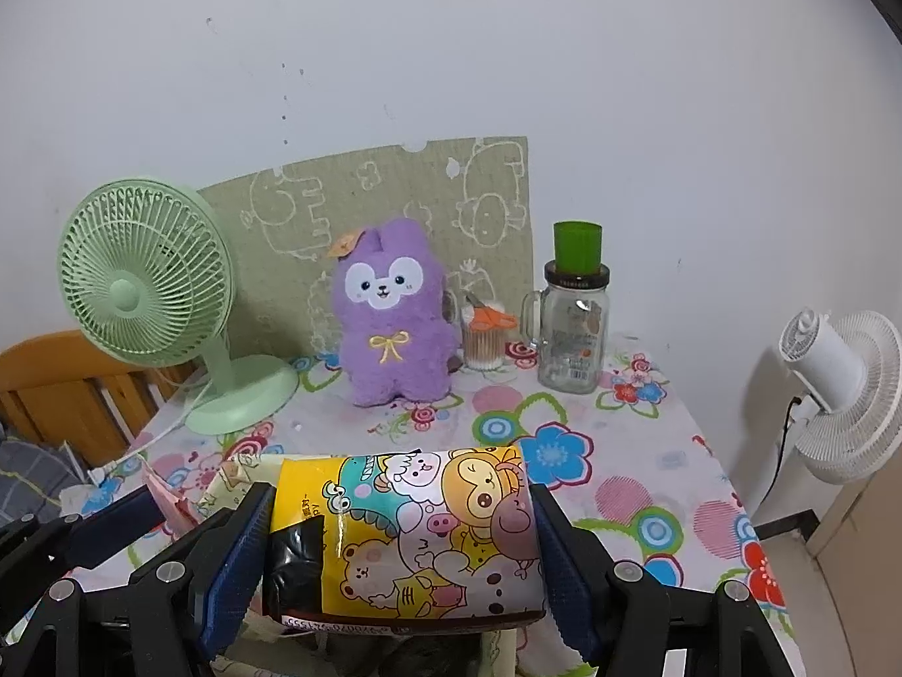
A rope from the camera is just long enough to reach the cartoon-printed pack. Would it reach the purple plush toy too?
Answer: no
If depth keying removed only the more distant of the purple plush toy and the cartoon-printed pack, would the cartoon-printed pack disappear from the picture?
Answer: no
